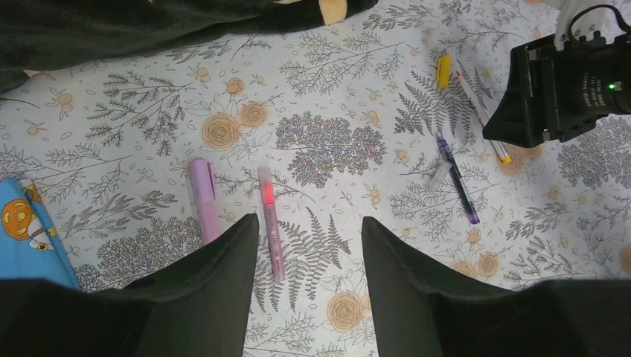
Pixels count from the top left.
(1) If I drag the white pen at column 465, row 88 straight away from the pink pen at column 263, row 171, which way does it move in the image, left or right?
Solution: right
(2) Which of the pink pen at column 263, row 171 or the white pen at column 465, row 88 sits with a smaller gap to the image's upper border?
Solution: the white pen
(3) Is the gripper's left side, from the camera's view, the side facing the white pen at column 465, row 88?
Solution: no
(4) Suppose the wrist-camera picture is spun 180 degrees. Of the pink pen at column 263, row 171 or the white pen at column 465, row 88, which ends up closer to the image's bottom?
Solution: the white pen
